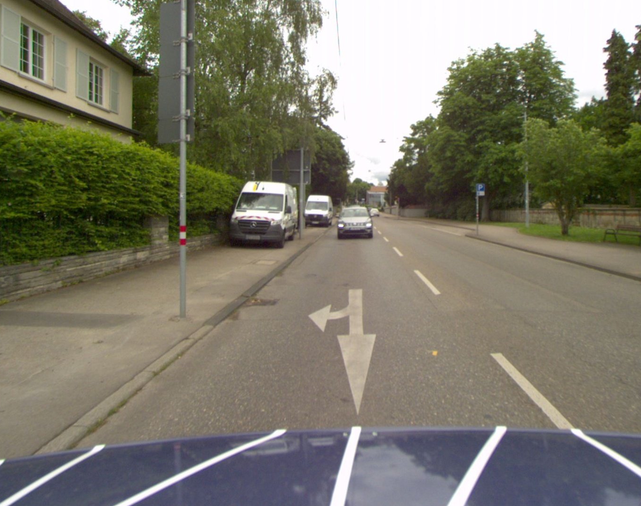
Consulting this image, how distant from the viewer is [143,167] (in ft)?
33.1

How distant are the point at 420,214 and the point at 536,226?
34268mm

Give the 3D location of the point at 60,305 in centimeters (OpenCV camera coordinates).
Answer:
(-412, 81, 742)

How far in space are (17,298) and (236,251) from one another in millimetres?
8968

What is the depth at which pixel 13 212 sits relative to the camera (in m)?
6.90

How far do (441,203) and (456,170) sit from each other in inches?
541

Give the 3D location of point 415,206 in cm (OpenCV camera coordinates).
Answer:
(1753, -843, 7539)

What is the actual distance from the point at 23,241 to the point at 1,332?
204 centimetres

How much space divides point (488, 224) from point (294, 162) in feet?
89.2

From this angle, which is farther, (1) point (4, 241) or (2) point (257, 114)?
(2) point (257, 114)

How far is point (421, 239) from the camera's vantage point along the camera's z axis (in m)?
25.2

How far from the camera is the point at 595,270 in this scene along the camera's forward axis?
12.3m

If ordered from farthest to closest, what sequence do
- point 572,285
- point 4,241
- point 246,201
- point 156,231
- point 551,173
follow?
point 551,173 → point 246,201 → point 156,231 → point 572,285 → point 4,241

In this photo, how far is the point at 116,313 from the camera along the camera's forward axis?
7.45 m

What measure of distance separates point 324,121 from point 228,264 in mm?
61592

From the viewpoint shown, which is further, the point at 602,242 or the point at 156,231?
the point at 602,242

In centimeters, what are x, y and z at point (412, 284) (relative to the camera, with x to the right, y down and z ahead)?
(218, 70, 986)

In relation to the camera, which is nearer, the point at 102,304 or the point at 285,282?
the point at 102,304

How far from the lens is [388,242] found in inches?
888

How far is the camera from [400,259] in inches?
576

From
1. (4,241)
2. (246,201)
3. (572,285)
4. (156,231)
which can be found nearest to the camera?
(4,241)

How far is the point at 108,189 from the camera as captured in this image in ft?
28.8

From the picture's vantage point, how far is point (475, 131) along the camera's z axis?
127ft
